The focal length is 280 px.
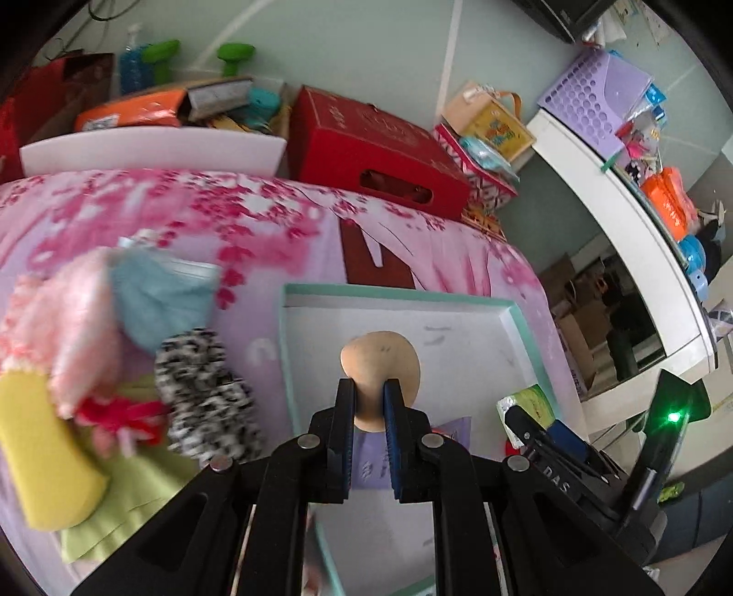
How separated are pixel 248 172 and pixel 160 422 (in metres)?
0.29

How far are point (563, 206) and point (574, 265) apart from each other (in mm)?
626

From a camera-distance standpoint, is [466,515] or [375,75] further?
[375,75]

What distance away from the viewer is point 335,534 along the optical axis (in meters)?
0.14

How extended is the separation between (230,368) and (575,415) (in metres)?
0.47

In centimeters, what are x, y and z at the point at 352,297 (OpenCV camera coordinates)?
(-1.0, -1.4, 22.8)

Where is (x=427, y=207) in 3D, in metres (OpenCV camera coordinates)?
(0.113, -0.197, 0.481)

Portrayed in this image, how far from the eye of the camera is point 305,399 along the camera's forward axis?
0.18m

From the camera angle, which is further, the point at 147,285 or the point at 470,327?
the point at 470,327

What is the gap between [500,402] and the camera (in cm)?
21.4

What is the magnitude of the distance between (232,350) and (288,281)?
7.7cm

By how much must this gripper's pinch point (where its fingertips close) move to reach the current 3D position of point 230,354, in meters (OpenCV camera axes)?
(-0.091, -0.009, 0.044)

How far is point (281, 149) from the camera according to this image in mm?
281

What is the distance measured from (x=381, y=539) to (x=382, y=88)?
73.0 centimetres

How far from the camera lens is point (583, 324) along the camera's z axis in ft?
3.95

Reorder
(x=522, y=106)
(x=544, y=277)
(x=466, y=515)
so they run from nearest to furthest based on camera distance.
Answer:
1. (x=466, y=515)
2. (x=522, y=106)
3. (x=544, y=277)

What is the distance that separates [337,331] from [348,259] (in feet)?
0.27

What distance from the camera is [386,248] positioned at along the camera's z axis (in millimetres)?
305

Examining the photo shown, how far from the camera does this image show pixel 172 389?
118 millimetres

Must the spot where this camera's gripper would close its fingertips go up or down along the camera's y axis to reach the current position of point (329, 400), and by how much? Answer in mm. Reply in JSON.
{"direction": "down", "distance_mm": 24}

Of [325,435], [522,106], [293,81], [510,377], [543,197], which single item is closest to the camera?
[325,435]

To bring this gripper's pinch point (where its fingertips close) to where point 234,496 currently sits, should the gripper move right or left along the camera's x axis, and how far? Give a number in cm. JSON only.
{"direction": "left", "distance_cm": 3.4}

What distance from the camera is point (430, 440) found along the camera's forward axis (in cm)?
7.7

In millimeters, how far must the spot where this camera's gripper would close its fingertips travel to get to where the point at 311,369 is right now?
76

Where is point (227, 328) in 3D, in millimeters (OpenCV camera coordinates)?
(-97, 9, 182)

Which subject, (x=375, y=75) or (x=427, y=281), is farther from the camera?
(x=375, y=75)

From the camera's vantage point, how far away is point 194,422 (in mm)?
110
